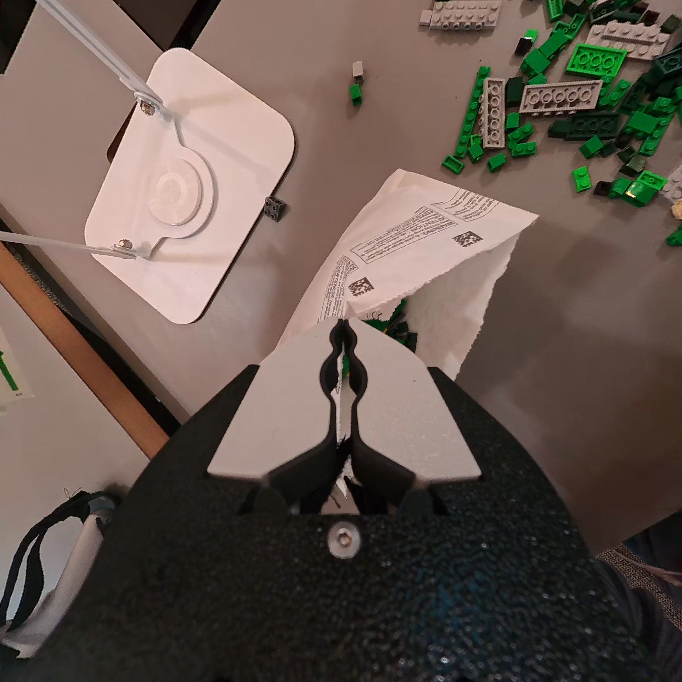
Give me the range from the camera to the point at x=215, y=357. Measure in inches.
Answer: 11.9
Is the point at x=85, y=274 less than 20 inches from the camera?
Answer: yes
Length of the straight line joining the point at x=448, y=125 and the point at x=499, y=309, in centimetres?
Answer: 15.5
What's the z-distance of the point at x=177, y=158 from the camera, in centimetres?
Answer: 27.6
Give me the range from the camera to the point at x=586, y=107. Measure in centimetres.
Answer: 20.2
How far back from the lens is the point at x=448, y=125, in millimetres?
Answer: 231
